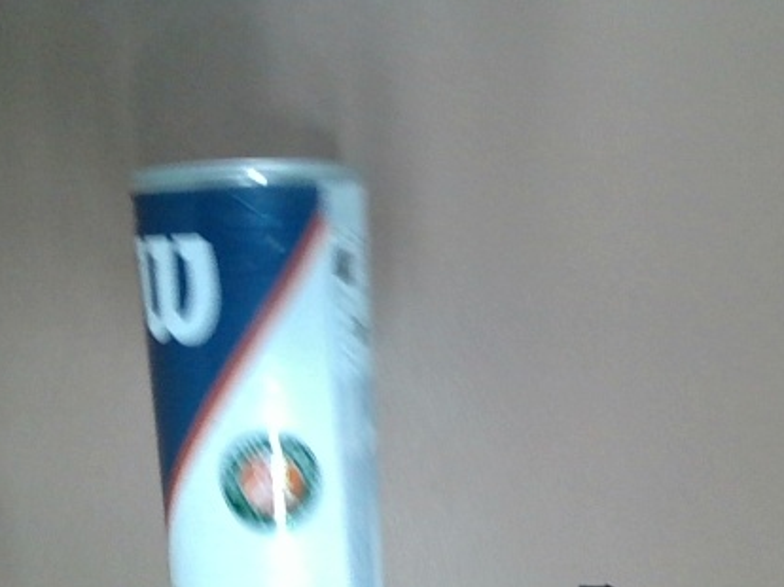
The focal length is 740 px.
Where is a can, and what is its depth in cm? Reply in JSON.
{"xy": [252, 254], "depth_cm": 18.8}
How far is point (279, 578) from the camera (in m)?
0.197
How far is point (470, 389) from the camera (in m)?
0.306
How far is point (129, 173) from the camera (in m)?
0.270
